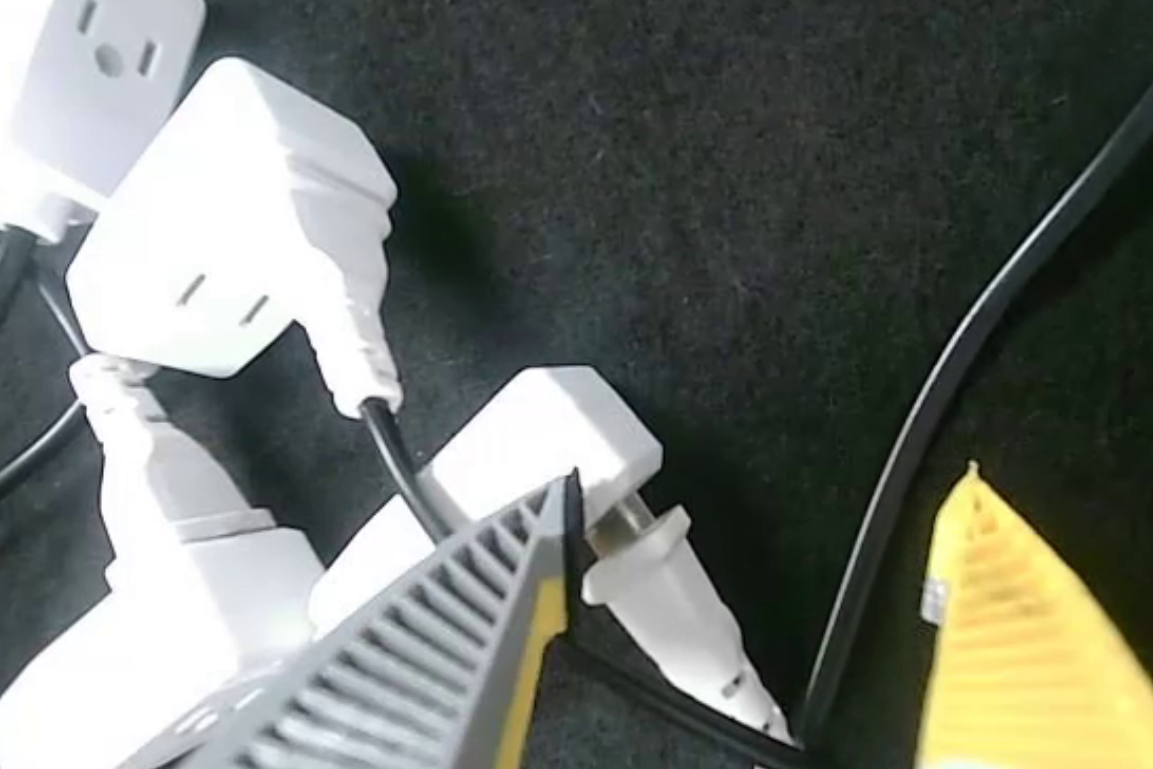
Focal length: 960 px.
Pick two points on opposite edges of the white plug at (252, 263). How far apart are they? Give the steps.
Actual size ≈ 4.9 cm
Edge pixels: (223, 376), (299, 90)
Size in the image = √((299 − 223)² + (376 − 90)²) = 296 px
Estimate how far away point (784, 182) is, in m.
0.152
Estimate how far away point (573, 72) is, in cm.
16.3
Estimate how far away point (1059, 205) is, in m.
0.142
